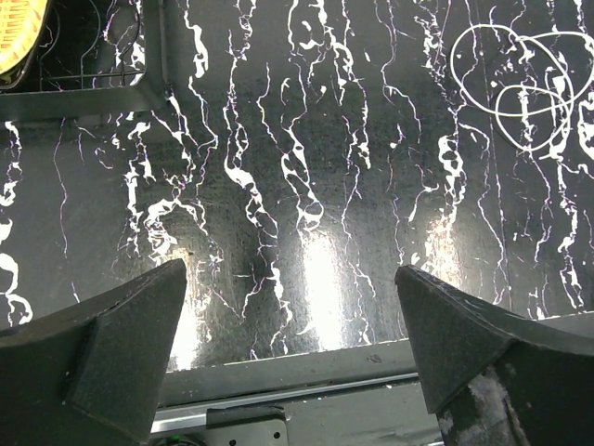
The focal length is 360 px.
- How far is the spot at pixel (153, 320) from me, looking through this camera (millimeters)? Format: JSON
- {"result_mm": 112}
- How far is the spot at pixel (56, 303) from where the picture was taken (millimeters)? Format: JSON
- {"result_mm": 321}
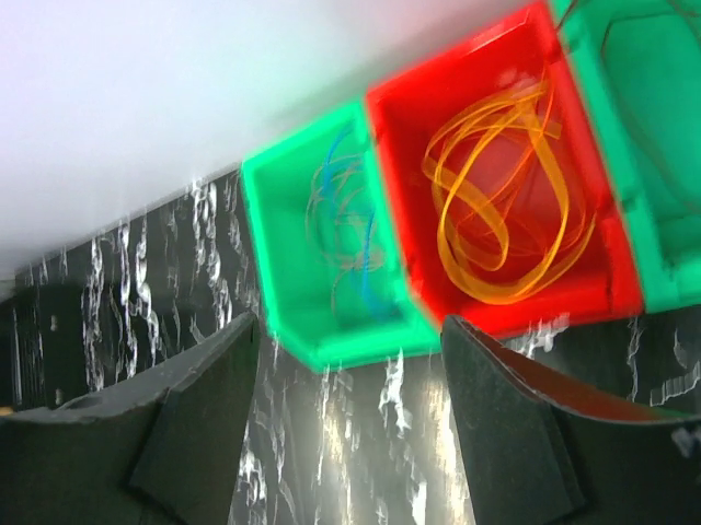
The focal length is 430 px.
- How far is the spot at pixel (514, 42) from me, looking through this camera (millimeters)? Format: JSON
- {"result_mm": 250}
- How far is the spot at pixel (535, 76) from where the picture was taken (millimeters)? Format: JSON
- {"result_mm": 282}
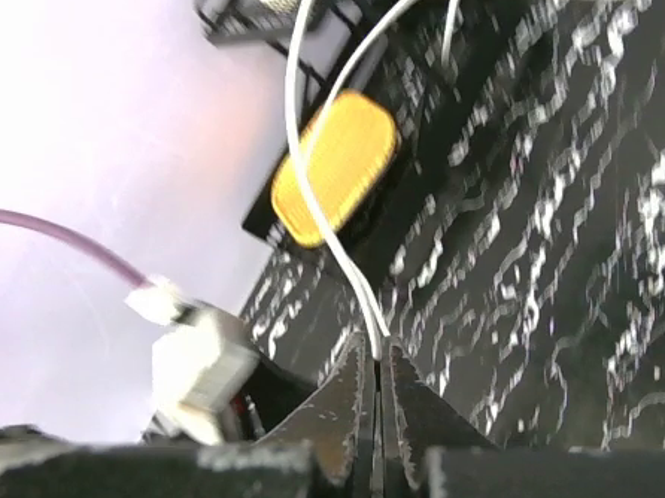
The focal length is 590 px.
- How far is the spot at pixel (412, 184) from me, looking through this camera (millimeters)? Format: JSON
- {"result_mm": 662}
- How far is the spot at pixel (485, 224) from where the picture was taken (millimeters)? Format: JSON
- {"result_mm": 628}
